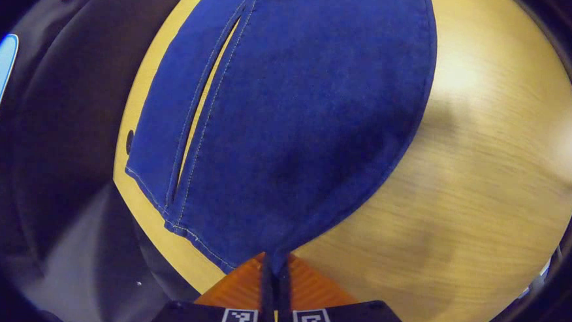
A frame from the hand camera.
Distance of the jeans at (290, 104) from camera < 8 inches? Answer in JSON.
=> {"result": true}
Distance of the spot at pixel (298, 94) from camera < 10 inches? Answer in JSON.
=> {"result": true}
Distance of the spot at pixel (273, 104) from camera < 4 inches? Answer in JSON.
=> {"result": false}
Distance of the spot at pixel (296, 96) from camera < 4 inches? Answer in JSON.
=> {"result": false}
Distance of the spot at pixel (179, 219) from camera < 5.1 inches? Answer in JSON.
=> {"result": false}
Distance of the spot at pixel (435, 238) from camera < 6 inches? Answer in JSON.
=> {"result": true}
